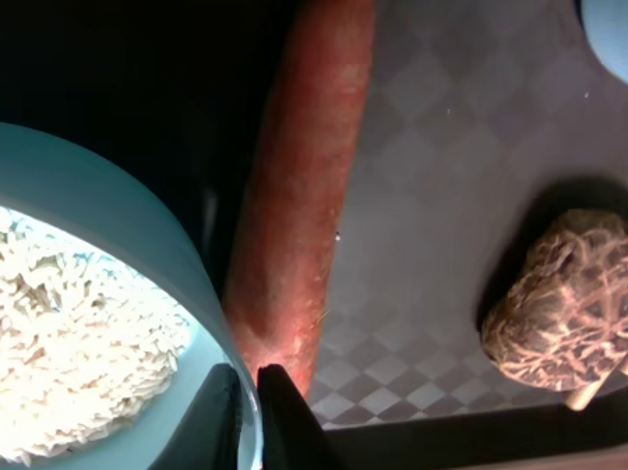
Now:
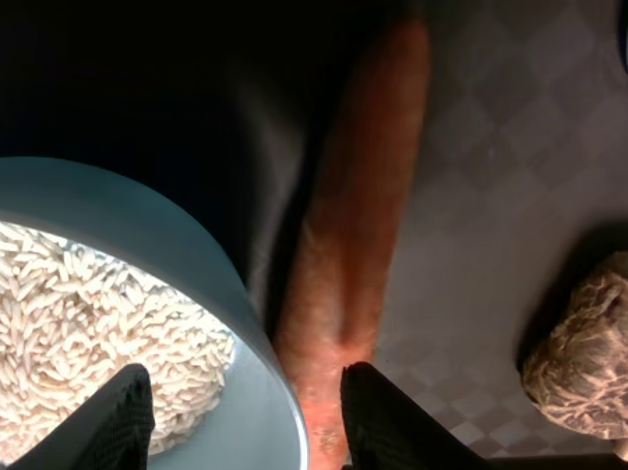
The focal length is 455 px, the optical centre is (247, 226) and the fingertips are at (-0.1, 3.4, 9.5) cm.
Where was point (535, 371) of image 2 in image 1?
[493, 330]
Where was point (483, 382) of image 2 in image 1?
[445, 343]
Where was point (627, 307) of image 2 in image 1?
[579, 263]
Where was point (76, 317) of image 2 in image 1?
[18, 302]
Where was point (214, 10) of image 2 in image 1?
out of view
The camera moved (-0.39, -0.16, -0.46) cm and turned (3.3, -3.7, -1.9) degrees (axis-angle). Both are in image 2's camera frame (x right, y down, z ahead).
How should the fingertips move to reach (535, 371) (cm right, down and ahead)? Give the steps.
Same point in image 1: (493, 330)
Lens distortion: small
Corrected for the turn = (493, 330) rotated by (-3.3, 3.7, 1.9) degrees = (532, 372)
Shift in x = 532 − 535 = -3 px, too small to triangulate
Depth ≈ 12.9 cm
Right of the camera ≈ 8.3 cm
Down from the camera ≈ 4.2 cm
Offset = (right, down, depth) − fingertips = (8.3, 4.2, 12.9) − (-0.1, 3.4, 9.5) = (8.4, 0.8, 3.4) cm
Between the fingers? no
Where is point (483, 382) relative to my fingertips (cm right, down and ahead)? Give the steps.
Same point in image 1: (445, 343)
Lens distortion: small
Corrected for the turn = (445, 343) rotated by (-3.3, 3.7, 1.9) degrees = (480, 383)
Shift in x = 480 − 483 = -3 px, too small to triangulate
Depth ≈ 14.7 cm
Right of the camera = (x − centre x) × depth / focal length = (483 − 247) × 14.7 / 455 = 7.6 cm
Down from the camera = (y − centre y) × depth / focal length = (382 − 226) × 14.7 / 455 = 5.0 cm
Offset = (right, down, depth) − fingertips = (7.6, 5.0, 14.7) − (-0.1, 3.4, 9.5) = (7.7, 1.6, 5.2) cm
Between the fingers? no
